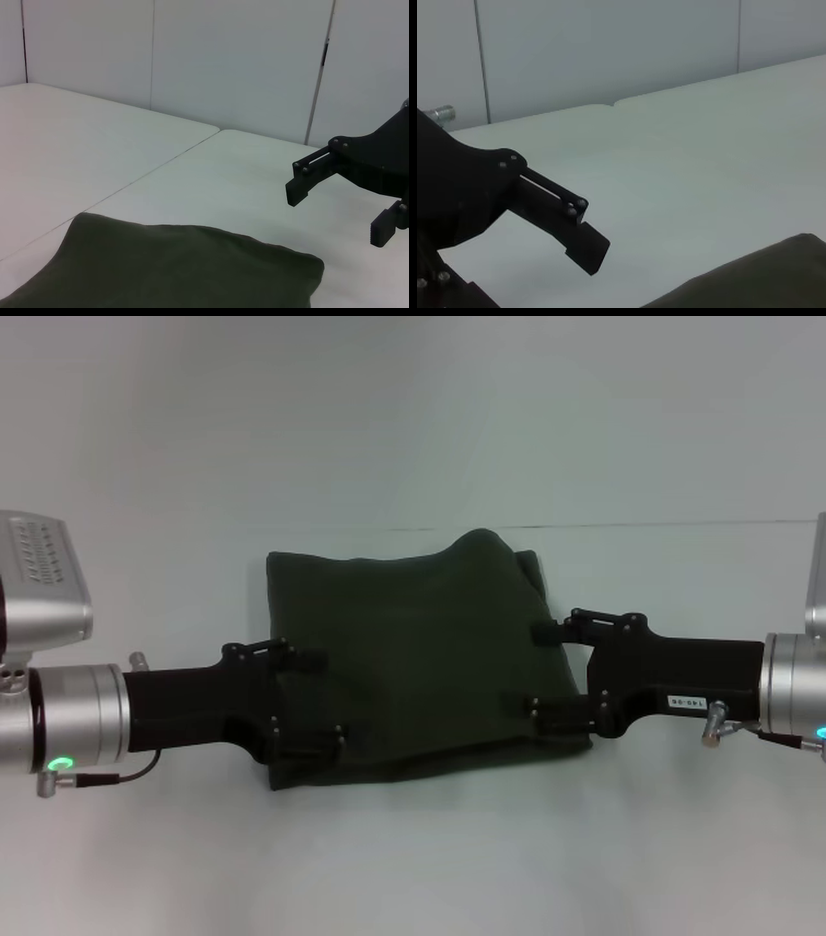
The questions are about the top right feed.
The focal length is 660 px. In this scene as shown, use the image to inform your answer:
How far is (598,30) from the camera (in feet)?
2.87

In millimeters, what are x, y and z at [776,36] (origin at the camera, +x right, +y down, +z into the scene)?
(230, -175, 1003)

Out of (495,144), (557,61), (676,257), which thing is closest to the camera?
(676,257)

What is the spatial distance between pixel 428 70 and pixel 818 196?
47.4 cm

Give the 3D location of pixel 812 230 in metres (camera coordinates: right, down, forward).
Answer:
(0.152, 0.061, 0.544)

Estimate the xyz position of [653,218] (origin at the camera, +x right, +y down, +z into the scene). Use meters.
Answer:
(0.028, 0.055, 0.572)

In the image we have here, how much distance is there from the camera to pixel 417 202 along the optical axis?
1.031ft

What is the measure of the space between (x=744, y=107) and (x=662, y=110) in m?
0.10

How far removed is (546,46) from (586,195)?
0.981ft

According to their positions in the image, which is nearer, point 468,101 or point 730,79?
point 468,101

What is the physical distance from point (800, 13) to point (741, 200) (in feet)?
1.65

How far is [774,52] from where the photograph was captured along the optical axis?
3.324 ft

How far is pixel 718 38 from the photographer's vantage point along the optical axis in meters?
0.96

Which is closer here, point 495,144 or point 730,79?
point 495,144

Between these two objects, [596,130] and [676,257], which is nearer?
[676,257]

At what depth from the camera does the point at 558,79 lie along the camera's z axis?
0.88m

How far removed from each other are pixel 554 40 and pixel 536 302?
0.46 metres

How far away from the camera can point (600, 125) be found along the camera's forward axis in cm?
80.5

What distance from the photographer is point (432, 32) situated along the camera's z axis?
781 millimetres

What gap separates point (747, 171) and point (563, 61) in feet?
1.06

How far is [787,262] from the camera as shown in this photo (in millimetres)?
501

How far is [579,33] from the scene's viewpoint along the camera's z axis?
865 millimetres

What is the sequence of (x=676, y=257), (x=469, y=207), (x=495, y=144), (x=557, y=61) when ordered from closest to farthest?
1. (x=469, y=207)
2. (x=676, y=257)
3. (x=495, y=144)
4. (x=557, y=61)
